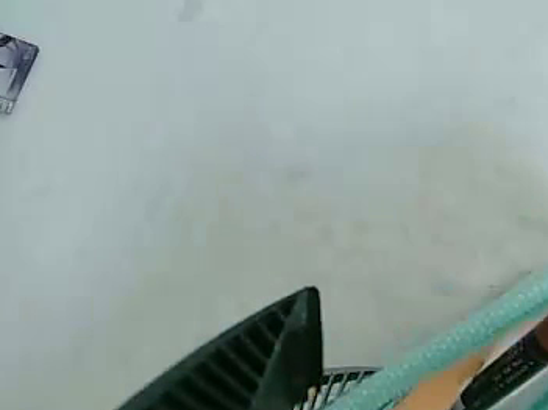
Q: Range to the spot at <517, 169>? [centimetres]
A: In this image, the depth of the spot at <517, 169> is roughly 35.6 cm.
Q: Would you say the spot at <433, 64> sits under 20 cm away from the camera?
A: No.
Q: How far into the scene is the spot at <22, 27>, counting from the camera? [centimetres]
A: From where the picture was taken, the spot at <22, 27> is about 49.8 cm away.
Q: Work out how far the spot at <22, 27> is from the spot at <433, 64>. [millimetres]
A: The direct distance between the spot at <22, 27> and the spot at <433, 64> works out to 282 mm.
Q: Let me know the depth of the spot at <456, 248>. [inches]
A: The spot at <456, 248> is at a depth of 13.9 in.
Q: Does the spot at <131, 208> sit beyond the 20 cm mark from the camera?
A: Yes.
